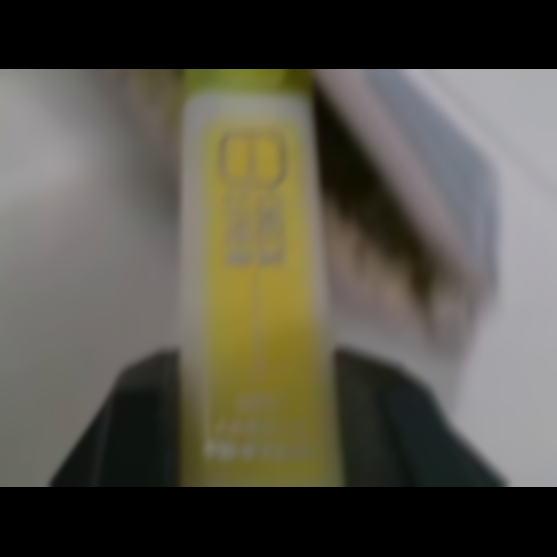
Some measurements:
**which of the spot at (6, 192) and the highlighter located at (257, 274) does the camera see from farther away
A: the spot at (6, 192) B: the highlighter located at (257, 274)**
A

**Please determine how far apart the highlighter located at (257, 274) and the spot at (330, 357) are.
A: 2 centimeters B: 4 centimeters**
A

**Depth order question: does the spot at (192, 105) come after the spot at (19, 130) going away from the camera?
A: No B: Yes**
A

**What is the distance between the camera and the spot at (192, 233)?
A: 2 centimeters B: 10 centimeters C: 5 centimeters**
B

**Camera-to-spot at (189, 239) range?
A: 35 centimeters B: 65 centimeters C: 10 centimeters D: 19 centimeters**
C

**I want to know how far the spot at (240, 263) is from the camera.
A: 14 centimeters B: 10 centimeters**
B

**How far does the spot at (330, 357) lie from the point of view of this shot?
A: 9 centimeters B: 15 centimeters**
A

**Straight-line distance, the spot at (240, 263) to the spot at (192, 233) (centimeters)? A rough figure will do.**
1 centimeter

